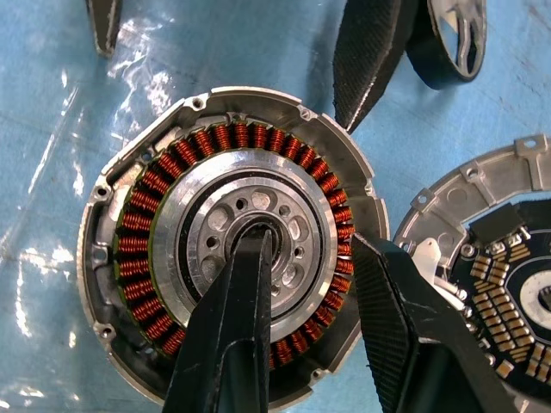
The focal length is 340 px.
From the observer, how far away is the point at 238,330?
2.41 inches

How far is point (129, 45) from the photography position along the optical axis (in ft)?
0.385

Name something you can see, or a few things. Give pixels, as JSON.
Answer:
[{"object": "spoked rotor", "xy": [469, 34]}]

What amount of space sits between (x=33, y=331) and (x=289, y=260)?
8.3 cm

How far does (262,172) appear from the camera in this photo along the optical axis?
4.00 inches

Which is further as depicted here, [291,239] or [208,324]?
[291,239]

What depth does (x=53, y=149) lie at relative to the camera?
10.8 cm

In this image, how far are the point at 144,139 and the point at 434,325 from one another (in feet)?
0.252

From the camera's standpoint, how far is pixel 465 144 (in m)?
0.209

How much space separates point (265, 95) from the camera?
9.7 centimetres

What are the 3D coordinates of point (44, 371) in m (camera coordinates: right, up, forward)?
(-0.071, -0.051, 0.106)

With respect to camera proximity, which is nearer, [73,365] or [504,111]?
[73,365]

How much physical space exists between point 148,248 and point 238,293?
3.5cm

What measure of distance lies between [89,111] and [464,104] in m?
0.209

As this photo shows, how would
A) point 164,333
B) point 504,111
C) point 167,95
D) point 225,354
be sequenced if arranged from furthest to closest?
point 504,111
point 167,95
point 164,333
point 225,354

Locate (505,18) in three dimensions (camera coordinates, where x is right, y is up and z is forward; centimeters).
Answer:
(17.2, 14.0, 24.7)

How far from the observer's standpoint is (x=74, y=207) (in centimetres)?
11.0

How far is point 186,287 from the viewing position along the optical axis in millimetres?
94
